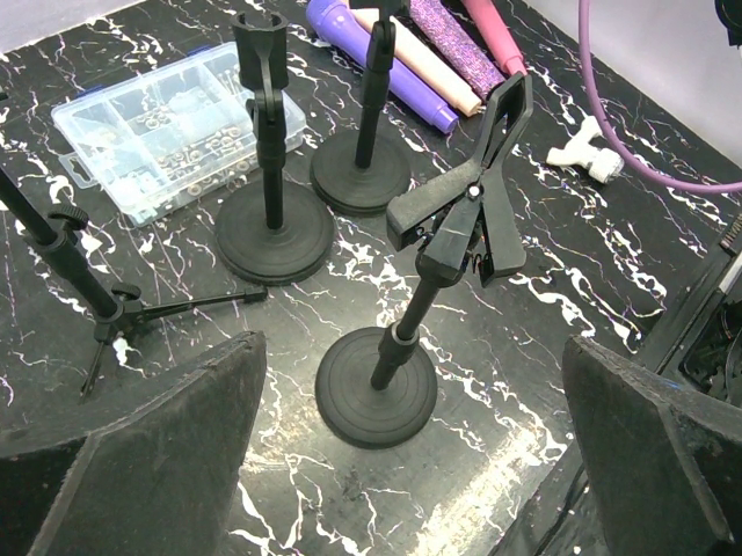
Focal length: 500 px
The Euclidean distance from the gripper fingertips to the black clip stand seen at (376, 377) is 27.4 cm.
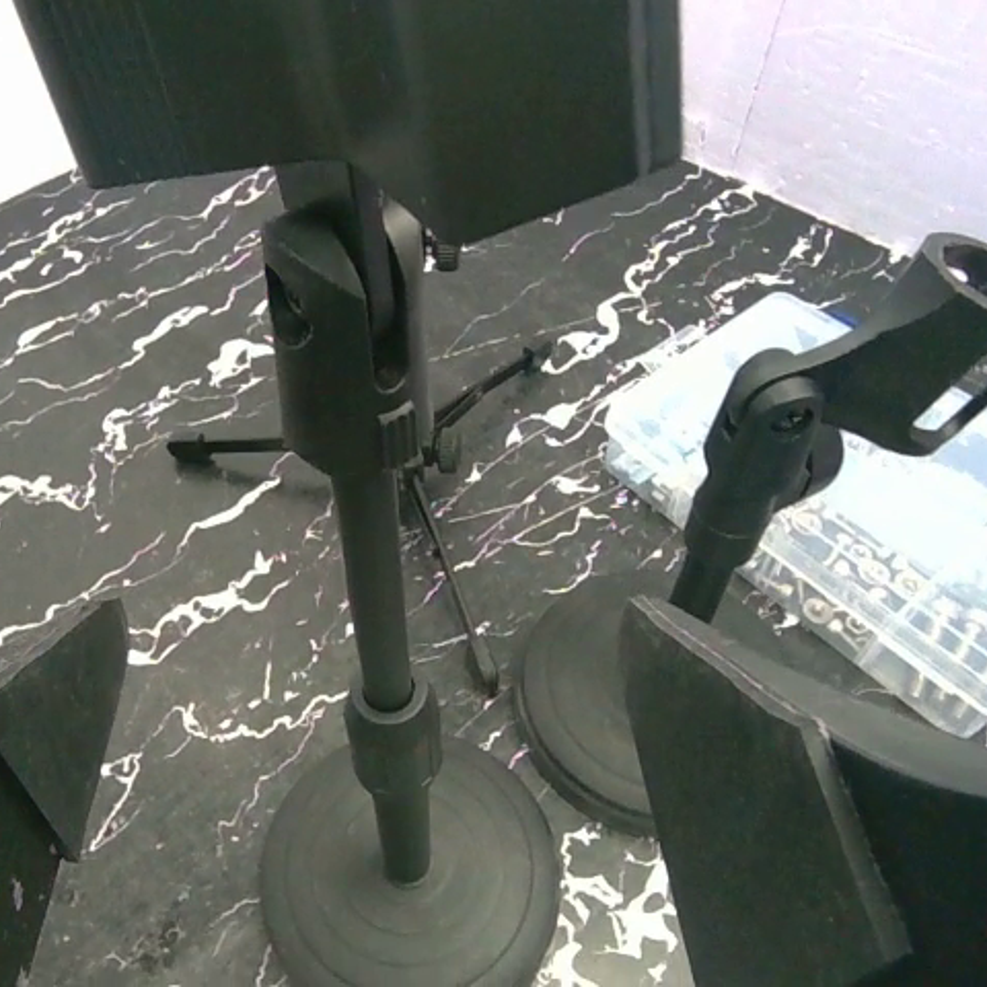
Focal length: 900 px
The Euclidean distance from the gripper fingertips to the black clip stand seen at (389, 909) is 20.0 cm.
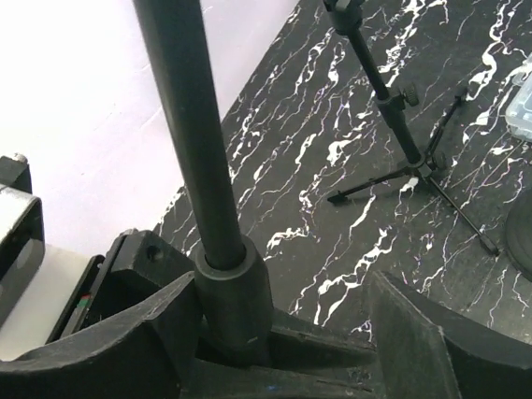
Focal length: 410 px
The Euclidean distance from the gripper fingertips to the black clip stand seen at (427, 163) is 34.4 cm.
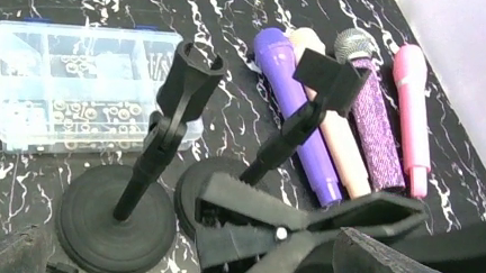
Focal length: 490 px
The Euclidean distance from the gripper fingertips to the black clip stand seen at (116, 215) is 31.3 cm.
